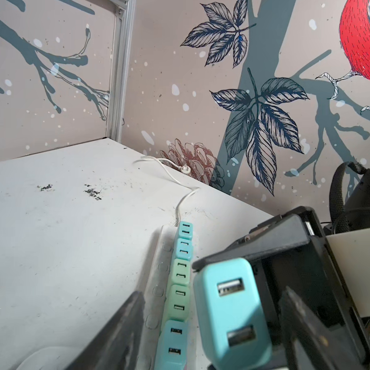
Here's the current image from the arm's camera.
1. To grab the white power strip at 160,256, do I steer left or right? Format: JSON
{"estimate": "left"}
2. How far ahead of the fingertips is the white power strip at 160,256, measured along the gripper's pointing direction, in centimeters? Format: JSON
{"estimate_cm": 20.6}
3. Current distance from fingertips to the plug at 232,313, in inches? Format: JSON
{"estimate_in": 0.4}
